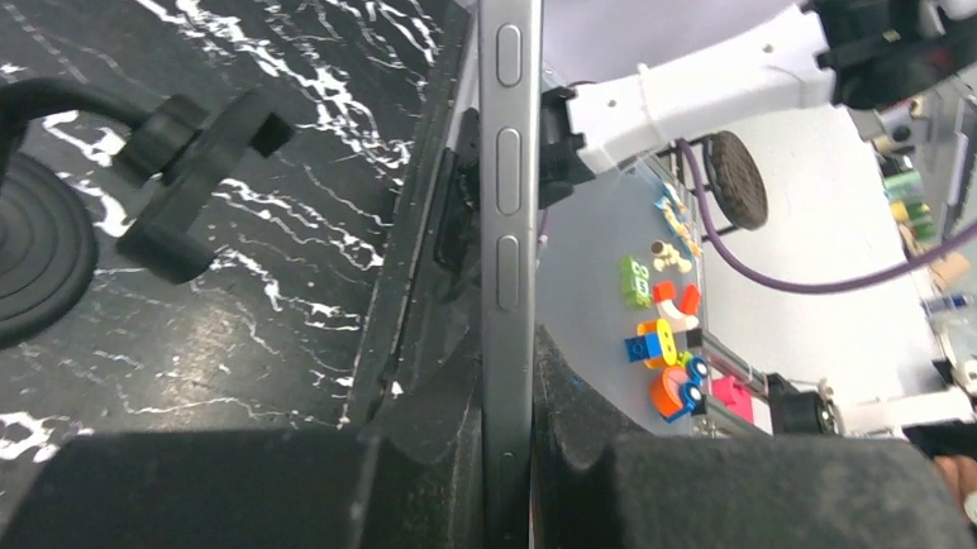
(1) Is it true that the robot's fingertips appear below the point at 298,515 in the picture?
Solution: No.
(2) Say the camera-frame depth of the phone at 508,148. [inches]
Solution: The camera sees the phone at 508,148 at a depth of 3.2 inches.
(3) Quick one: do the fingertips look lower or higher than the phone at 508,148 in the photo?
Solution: The fingertips are lower in the photo.
